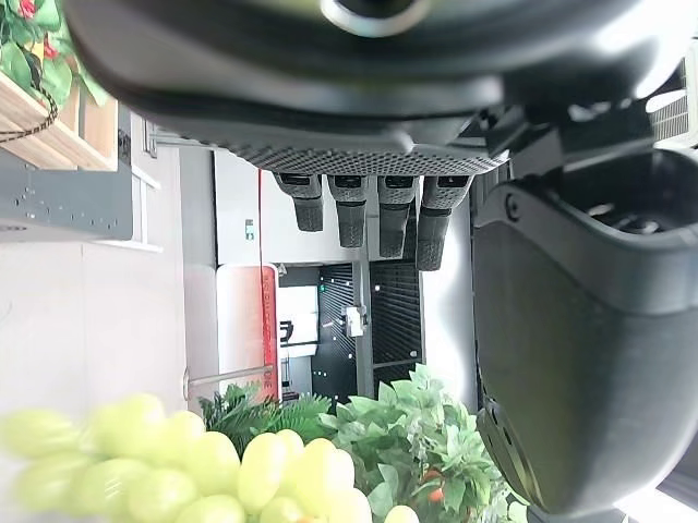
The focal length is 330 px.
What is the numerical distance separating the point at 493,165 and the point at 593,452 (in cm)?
6.5

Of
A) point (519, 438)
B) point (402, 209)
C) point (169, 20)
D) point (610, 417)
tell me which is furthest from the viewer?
point (402, 209)

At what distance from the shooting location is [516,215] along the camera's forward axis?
0.217 feet

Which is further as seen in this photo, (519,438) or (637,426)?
(519,438)

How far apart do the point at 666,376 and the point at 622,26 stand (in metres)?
0.055

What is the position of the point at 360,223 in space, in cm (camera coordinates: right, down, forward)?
(-0.3, -2.8, 18.5)

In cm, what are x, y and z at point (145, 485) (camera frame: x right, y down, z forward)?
(-9.8, 9.4, 14.5)

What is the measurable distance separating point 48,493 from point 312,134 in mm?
194

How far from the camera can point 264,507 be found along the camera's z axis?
152 mm

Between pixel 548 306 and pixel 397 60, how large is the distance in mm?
51

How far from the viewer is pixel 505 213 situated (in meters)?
0.069

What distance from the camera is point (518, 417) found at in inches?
3.39

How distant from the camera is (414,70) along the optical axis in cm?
4.5

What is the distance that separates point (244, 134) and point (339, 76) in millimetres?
20

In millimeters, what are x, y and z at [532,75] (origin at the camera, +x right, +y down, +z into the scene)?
(23, -27, 46)

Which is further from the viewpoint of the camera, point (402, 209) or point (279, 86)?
point (402, 209)

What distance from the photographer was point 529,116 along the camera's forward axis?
5.3 centimetres

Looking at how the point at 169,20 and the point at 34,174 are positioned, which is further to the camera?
the point at 34,174

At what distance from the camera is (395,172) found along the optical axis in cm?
8.9

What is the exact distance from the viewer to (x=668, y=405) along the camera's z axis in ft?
0.200

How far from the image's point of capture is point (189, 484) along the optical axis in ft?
0.499

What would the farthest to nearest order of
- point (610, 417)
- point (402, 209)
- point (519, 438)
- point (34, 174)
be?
1. point (34, 174)
2. point (402, 209)
3. point (519, 438)
4. point (610, 417)
